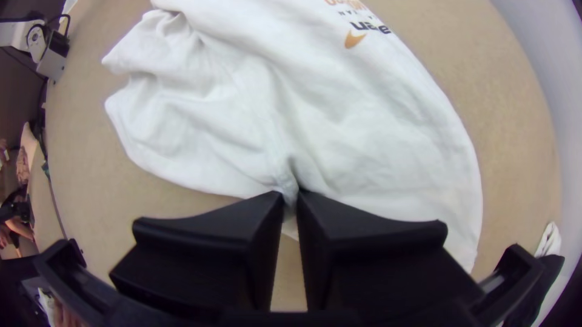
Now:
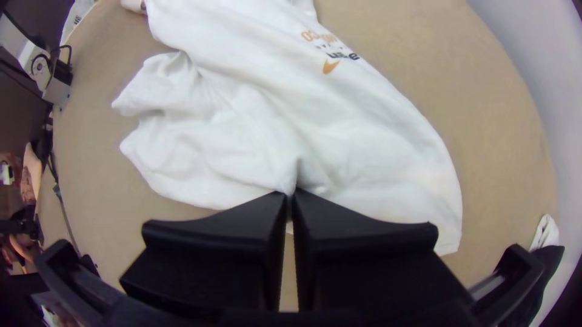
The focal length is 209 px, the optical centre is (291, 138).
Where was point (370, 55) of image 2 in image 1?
[398, 30]
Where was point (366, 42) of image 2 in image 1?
[392, 16]
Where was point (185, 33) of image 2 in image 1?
out of view
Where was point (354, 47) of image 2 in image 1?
[380, 19]
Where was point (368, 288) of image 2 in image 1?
on the gripper
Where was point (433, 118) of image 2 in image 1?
[461, 104]
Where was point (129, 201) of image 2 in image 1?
[116, 181]
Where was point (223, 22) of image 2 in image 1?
out of view
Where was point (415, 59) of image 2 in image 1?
[442, 40]
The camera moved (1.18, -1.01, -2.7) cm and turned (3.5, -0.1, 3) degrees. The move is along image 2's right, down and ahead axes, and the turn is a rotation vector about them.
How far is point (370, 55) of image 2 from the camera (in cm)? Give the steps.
Same point in image 1: (398, 30)
Lens distortion: too large to triangulate
Estimated depth ≈ 18.0 cm
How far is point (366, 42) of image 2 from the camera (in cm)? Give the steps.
Same point in image 1: (392, 16)
Lens distortion: too large to triangulate
Estimated depth ≈ 18.3 cm
